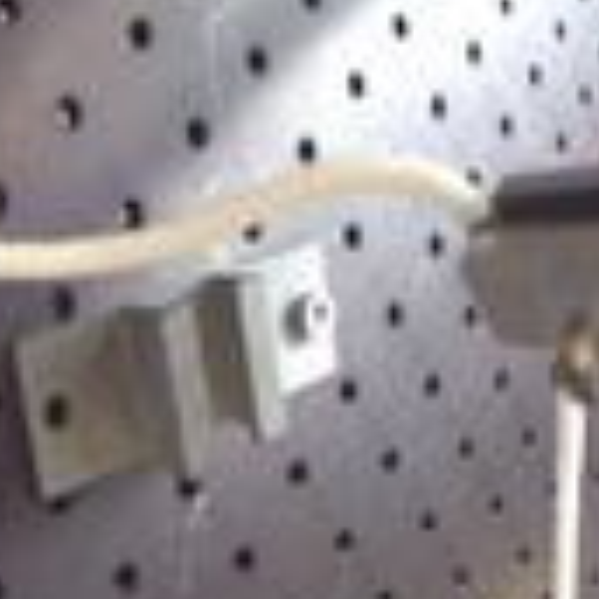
**Question:** Find the real distance, not the image one, between the point at (184, 393) and the fixture at (191, 386). Answer in cm.
**Answer:** 0.2 cm or so.

**Question:** Tell me which of the point at (212, 268) and the point at (365, 421) is more distant from the lens.
**Answer:** The point at (365, 421) lies farther out.

**Question:** Estimate the camera's range to the fixture at (191, 386). Answer in cm.
**Answer:** 15.9 cm or so.

